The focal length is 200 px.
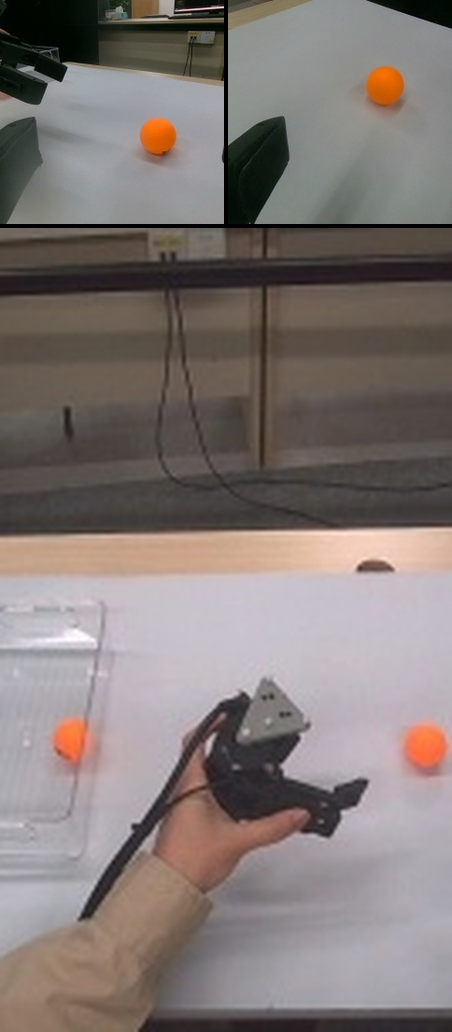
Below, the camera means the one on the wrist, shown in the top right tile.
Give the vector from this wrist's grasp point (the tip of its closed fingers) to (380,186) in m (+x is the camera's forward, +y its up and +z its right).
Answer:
(0.049, -0.053, 0.012)

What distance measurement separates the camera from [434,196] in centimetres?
15.4

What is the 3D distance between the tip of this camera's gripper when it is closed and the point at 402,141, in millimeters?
90

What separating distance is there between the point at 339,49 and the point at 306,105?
4.67 inches

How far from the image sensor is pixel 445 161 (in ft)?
0.57

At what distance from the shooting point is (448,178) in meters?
0.16

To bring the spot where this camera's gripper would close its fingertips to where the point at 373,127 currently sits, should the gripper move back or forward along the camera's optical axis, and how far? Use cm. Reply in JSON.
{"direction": "forward", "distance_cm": 8.8}

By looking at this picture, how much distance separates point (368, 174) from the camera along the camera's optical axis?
0.17 m

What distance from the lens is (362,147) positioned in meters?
0.18

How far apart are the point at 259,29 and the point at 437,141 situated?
30.4 cm

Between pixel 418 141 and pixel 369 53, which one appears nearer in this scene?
pixel 418 141

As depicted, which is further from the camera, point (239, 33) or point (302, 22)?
point (302, 22)

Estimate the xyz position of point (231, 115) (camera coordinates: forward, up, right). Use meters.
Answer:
(0.207, -0.003, -0.106)

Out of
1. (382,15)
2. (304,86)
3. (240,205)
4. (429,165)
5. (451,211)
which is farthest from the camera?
(382,15)

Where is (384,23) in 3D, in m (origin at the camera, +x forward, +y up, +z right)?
(0.356, 0.158, 0.080)

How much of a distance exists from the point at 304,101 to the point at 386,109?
0.289 ft

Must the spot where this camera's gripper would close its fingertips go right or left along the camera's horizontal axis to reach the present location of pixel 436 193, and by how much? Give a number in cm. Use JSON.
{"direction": "right", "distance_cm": 5.7}

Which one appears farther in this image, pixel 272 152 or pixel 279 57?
pixel 279 57

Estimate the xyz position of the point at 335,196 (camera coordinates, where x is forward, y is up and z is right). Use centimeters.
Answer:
(15.4, -6.4, -0.3)

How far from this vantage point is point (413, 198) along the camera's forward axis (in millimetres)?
153

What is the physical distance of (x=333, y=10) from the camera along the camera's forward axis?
1.263 feet

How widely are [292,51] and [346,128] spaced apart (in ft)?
0.49

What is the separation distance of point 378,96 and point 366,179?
0.08m

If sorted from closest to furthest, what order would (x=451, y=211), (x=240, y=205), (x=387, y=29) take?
(x=240, y=205)
(x=451, y=211)
(x=387, y=29)

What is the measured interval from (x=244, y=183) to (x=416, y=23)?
0.39 meters

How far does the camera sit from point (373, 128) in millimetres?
198

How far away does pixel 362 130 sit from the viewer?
0.645 feet
